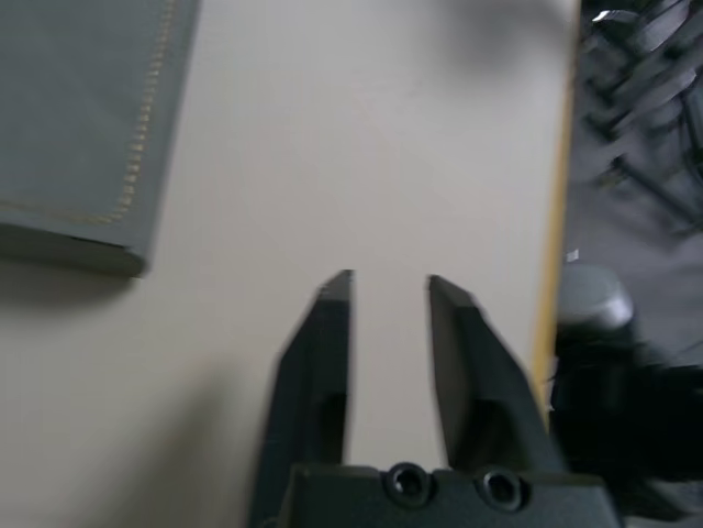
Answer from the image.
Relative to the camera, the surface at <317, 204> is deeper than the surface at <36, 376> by 72 mm.
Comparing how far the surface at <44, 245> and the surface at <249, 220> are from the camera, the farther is the surface at <249, 220>.
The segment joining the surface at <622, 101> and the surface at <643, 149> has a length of 264 mm.
